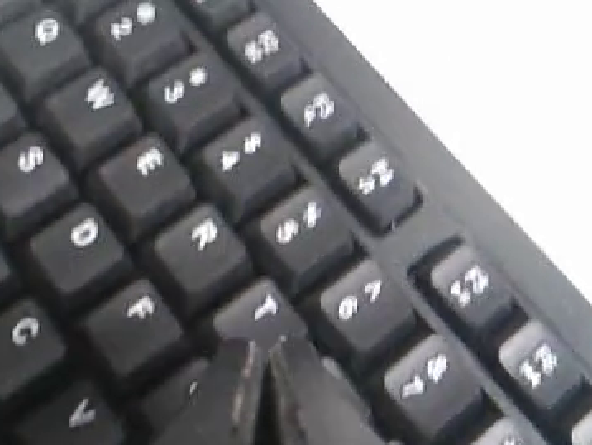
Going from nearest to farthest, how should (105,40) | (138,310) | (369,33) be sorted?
(138,310) < (105,40) < (369,33)

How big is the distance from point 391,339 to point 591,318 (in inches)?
1.59

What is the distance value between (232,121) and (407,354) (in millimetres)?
60

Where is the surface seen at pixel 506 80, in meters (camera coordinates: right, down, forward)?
(0.053, -0.036, 0.210)

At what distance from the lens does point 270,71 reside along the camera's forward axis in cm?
17.3

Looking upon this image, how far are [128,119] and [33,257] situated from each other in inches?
1.34

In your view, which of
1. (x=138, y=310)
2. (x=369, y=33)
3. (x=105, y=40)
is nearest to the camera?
(x=138, y=310)

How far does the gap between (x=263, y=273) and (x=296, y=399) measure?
0.218ft

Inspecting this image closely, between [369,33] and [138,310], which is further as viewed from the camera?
[369,33]

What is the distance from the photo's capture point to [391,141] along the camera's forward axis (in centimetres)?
17.3

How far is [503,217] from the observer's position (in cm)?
17.0

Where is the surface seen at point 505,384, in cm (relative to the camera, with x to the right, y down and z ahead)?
(3.9, 3.0, 15.6)

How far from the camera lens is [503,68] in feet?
0.694

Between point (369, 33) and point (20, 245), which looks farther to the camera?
point (369, 33)

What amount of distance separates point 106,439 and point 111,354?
0.015 m

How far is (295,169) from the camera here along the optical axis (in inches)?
6.65

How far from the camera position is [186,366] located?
0.491ft

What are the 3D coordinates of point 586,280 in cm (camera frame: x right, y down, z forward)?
(6.7, 1.3, 19.3)

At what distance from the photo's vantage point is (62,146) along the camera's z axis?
163mm

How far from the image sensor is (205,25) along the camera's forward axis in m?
0.177

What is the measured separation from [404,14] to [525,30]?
0.032 metres

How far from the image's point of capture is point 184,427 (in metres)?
0.088

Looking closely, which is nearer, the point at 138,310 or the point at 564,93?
the point at 138,310
